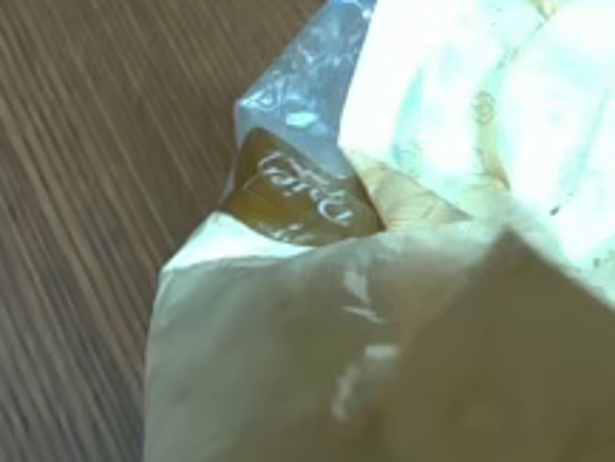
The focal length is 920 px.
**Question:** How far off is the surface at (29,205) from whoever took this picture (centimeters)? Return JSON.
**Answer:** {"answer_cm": 26.5}

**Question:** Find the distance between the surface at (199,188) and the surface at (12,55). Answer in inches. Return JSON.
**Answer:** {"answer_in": 2.7}

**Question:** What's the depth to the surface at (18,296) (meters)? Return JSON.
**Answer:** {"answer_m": 0.254}

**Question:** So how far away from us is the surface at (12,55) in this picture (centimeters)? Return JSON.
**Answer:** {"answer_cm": 28.5}

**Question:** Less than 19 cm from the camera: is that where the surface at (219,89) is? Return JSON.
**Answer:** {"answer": false}

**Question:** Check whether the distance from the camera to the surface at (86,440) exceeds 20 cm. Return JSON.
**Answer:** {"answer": true}

